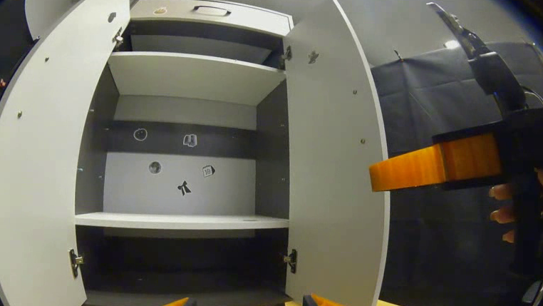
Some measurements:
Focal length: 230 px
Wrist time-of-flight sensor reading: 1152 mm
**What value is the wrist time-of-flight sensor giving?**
The wrist time-of-flight sensor reads 1152 mm.

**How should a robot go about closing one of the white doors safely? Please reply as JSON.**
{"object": "white door", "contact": "push gently near the outer edge, away from the hinges", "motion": "swing it slowly along its arc", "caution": "keep the gripper and any fingers clear of the closing gap"}

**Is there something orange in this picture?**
Yes, there is.

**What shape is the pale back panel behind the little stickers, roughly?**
Roughly rectangular

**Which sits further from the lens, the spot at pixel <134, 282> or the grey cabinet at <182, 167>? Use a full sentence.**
Given the grey cabinet at <182, 167> and the spot at pixel <134, 282>, the farther one from the lens is the grey cabinet at <182, 167>.

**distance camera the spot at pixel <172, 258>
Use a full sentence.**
In camera coordinates, the spot at pixel <172, 258> has a depth of 0.597 metres.

